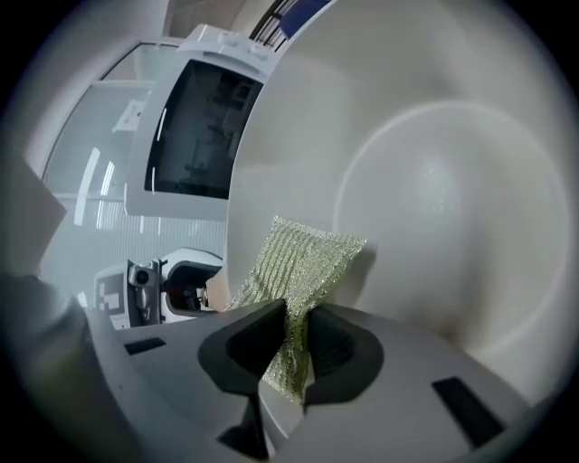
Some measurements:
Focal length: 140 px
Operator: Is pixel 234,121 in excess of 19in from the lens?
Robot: nope
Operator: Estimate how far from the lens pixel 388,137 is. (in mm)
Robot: approx. 89mm
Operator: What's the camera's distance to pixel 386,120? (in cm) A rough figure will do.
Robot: approx. 9cm
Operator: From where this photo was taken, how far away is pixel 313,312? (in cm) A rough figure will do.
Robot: approx. 9cm
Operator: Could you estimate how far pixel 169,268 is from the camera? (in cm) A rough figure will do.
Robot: approx. 14cm
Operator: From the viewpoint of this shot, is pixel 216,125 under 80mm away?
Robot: nope
